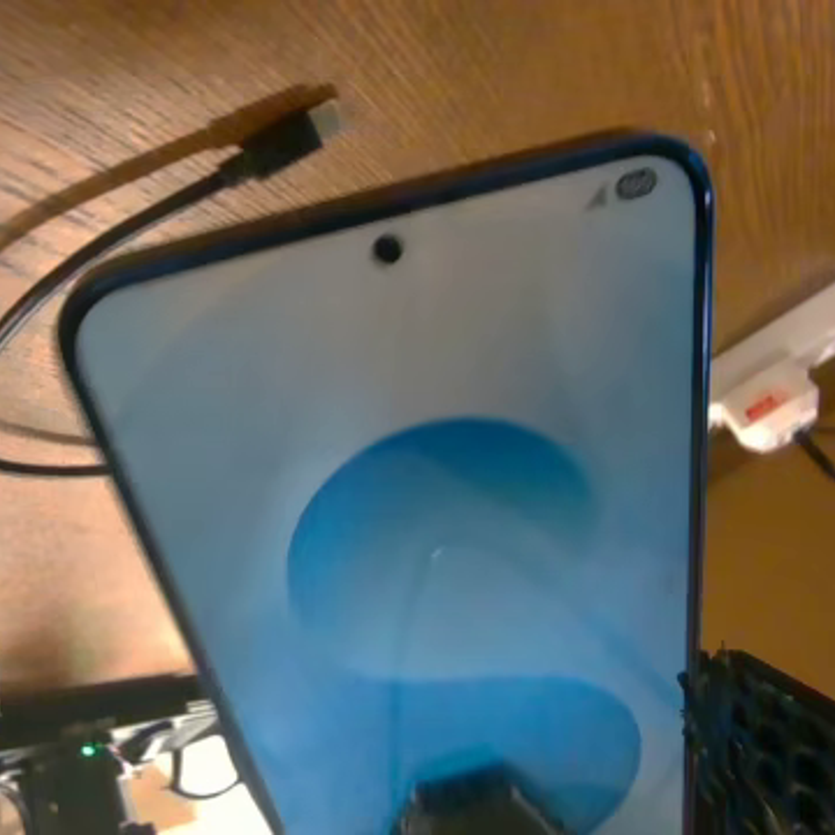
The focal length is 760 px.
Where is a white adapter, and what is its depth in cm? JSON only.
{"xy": [764, 393], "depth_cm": 44.0}
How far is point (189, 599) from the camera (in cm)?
9.7
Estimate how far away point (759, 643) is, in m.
0.76
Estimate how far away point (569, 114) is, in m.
0.22
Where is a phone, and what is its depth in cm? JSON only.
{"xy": [388, 372], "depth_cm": 8.6}
